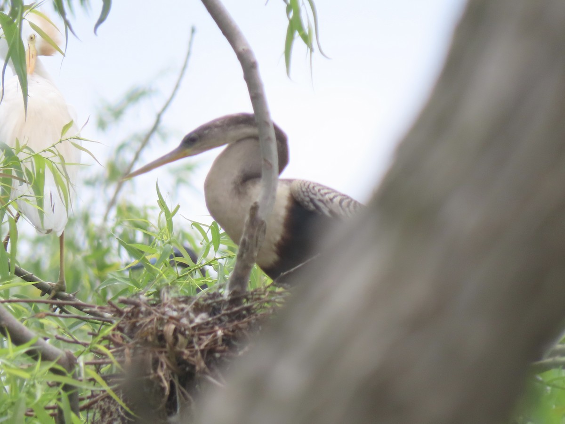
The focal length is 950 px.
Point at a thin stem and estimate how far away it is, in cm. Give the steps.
Position in the image: (151, 130)
Opposite edges: (102, 221), (195, 30)
Apparent size = √((195 − 102)² + (221 − 30)²) = 212 px
Physical size ≈ 27.0 cm
Distance from the camera = focal length × physical size / apparent size = 950 × 27.0 / 212 = 121.0 cm
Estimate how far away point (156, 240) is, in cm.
73.6
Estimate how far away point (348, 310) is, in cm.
40.5
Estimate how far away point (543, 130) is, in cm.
39.6
